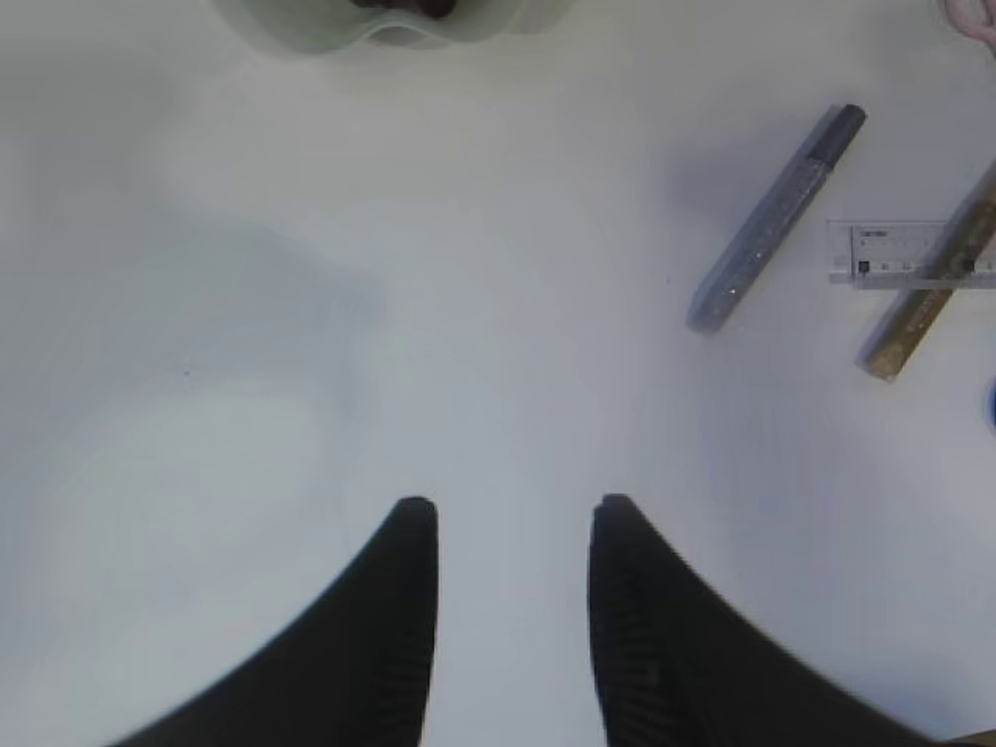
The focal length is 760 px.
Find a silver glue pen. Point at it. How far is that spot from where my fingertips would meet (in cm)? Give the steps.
Where the fingertips would meet: pixel (513, 550), depth ≈ 12.0 cm
Silver glue pen: pixel (786, 203), depth ≈ 35.7 cm
Ahead = object depth − fingertip depth = 35.7 − 12.0 = 23.7 cm
Right of the fingertips ≈ 13.1 cm
Down from the fingertips ≈ -9.9 cm
Straight-line distance = √(ahead² + right² + down²) = √(23.7² + 13.1² + (-9.9)²) = 28.8 cm
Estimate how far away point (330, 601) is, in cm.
8.7
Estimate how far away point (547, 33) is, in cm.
36.7
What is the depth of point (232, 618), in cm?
33.5
